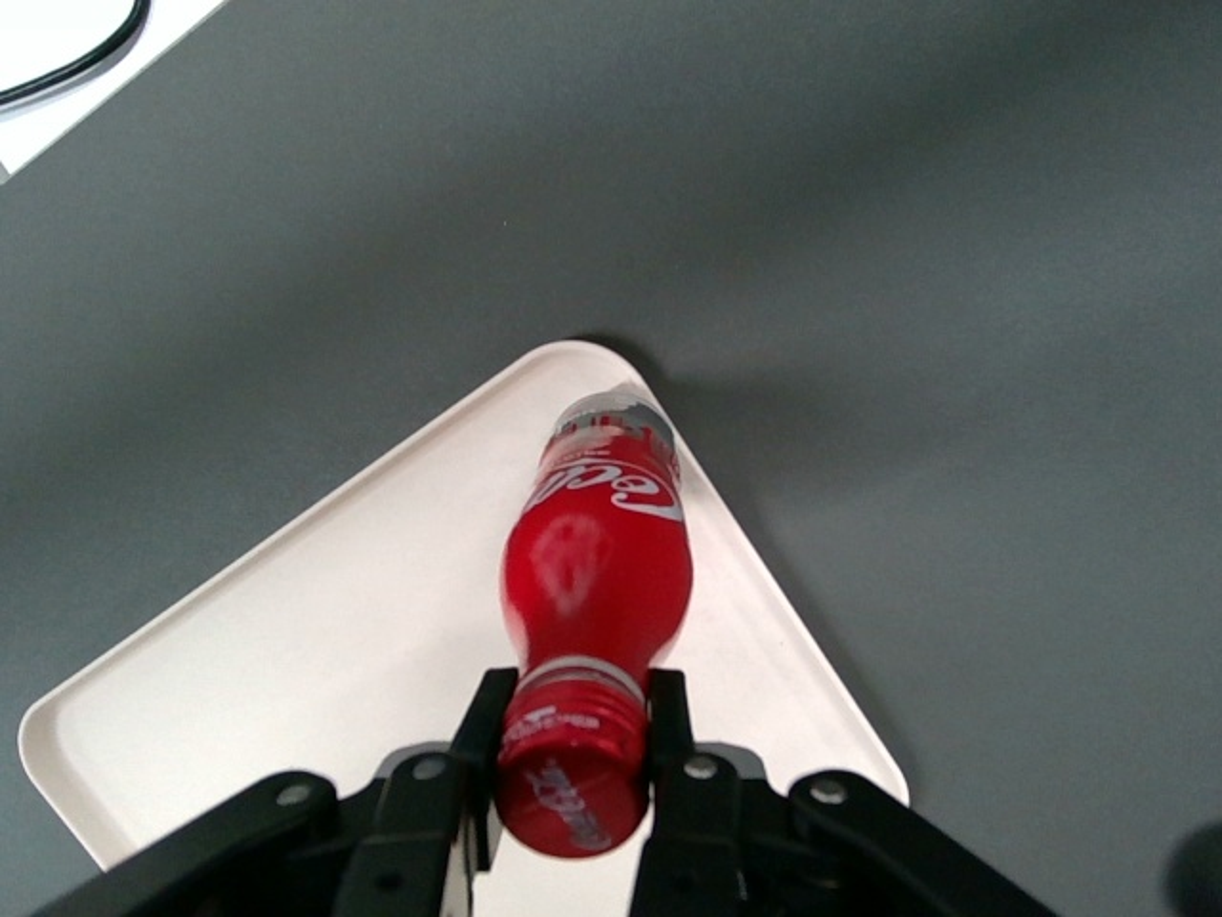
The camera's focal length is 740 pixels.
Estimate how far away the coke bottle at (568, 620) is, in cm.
16.8
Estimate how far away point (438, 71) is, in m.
0.287
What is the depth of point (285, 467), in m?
0.328
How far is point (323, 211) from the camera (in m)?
0.303
